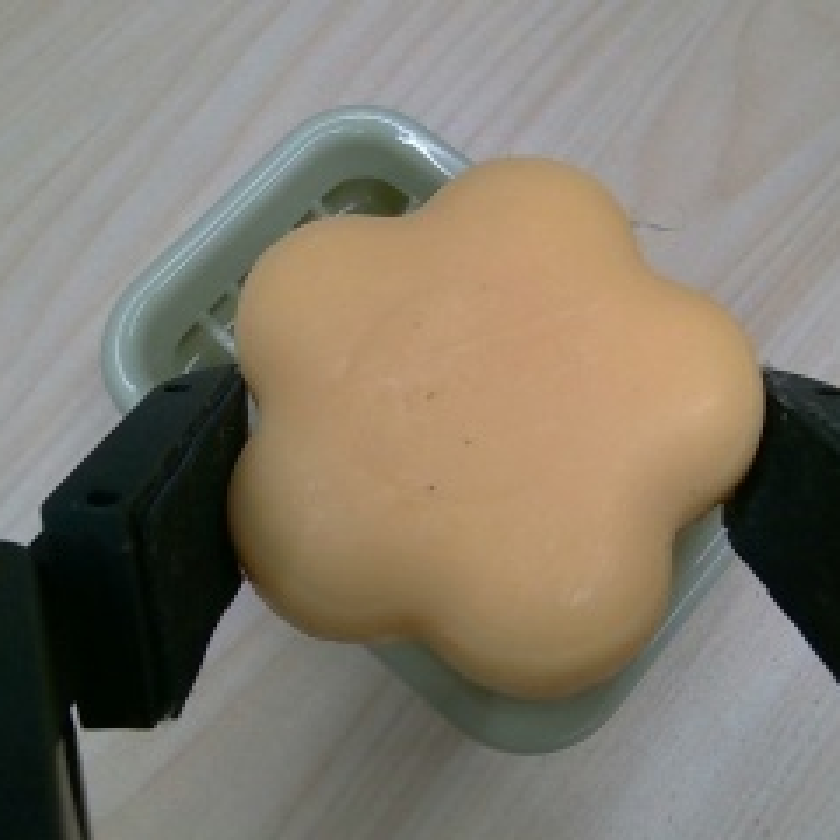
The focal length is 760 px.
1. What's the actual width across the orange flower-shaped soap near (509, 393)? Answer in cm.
The estimated width of the orange flower-shaped soap near (509, 393) is 5.6 cm.
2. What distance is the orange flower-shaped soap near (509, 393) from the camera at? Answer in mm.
The z-distance from the camera to the orange flower-shaped soap near (509, 393) is 80 mm.
